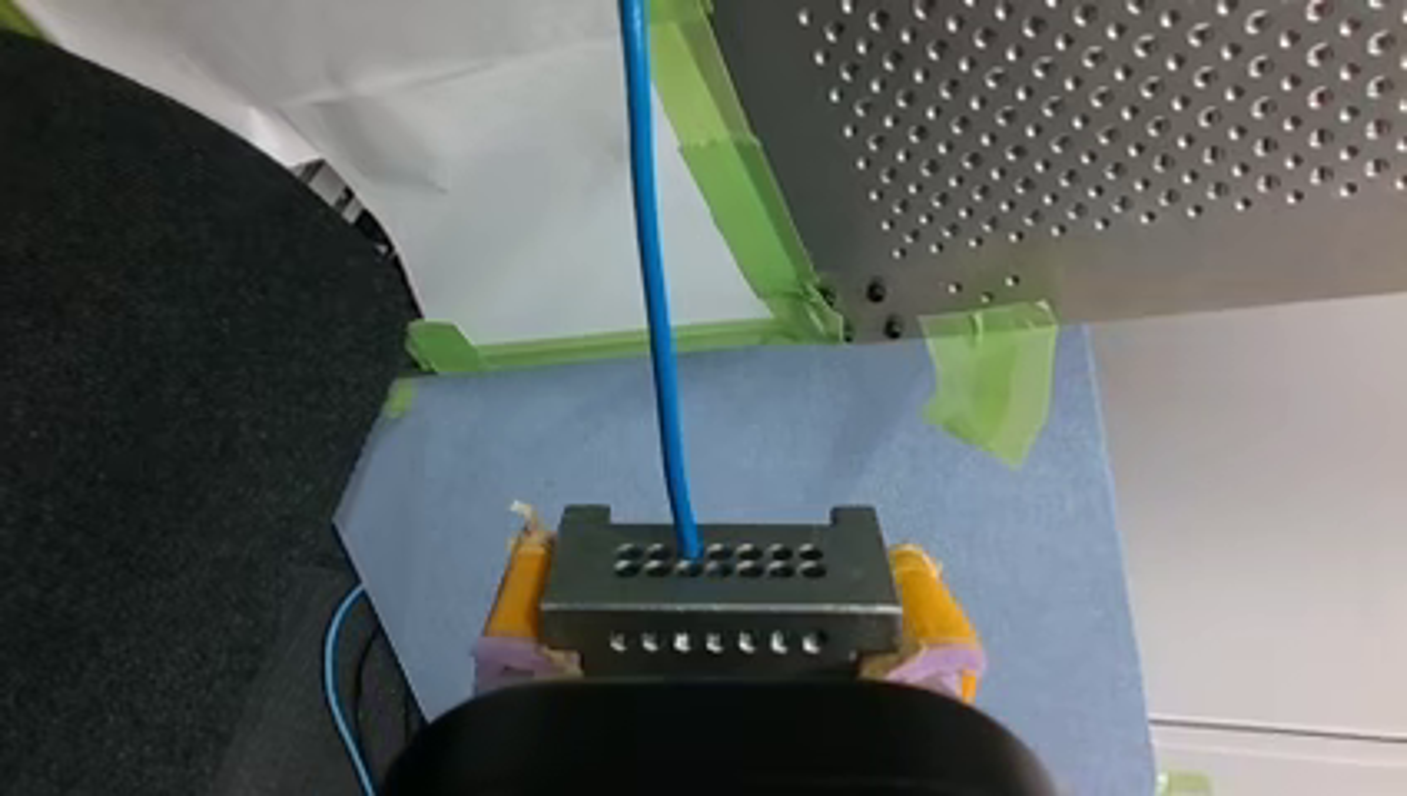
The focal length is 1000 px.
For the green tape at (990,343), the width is 6 centimetres.
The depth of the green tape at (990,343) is 56 centimetres.
